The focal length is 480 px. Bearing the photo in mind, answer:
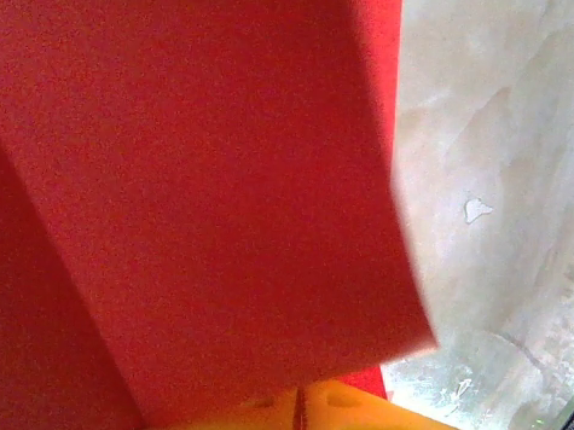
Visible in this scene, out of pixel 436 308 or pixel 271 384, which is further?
pixel 436 308

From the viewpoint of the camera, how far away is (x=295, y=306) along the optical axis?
0.232 feet

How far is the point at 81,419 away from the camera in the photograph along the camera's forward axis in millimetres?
61

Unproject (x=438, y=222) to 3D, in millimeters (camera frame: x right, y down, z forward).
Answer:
(36, 2, 111)

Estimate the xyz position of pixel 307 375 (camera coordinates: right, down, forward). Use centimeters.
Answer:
(0.3, 2.6, 7.7)

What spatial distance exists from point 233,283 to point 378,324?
3.0cm

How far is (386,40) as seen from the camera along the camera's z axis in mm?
79

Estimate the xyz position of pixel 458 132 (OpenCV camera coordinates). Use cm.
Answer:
(3.8, -1.8, 10.4)

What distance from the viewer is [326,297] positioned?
7.4cm

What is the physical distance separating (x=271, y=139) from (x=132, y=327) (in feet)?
0.099

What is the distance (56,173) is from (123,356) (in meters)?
0.026

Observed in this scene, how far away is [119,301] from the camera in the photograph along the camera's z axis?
59mm

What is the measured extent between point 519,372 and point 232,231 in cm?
19.0

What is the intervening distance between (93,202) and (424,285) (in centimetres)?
8.6

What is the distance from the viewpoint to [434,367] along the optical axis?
0.137 m

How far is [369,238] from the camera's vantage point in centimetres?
7.6

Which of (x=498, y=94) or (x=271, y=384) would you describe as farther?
(x=498, y=94)

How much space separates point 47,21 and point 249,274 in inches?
1.48

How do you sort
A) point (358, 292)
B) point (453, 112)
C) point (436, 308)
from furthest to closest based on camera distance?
1. point (436, 308)
2. point (453, 112)
3. point (358, 292)

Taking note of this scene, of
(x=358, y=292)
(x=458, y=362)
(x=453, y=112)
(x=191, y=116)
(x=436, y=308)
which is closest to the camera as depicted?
(x=191, y=116)

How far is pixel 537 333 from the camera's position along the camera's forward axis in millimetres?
202

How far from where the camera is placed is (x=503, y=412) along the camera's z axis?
0.207 m

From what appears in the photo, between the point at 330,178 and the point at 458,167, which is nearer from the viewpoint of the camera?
the point at 330,178
